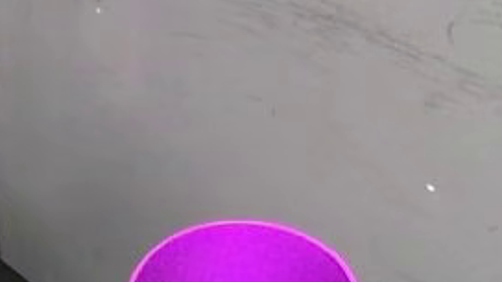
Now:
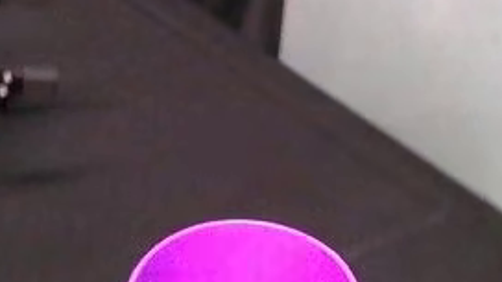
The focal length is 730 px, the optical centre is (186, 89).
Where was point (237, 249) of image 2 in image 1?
moved
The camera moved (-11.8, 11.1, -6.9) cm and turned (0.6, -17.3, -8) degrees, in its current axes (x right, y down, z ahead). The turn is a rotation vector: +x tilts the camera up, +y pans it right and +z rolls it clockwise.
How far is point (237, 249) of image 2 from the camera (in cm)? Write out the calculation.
Same point in image 1: it moved, so can't triangulate
Estimated depth ≈ 16.4 cm
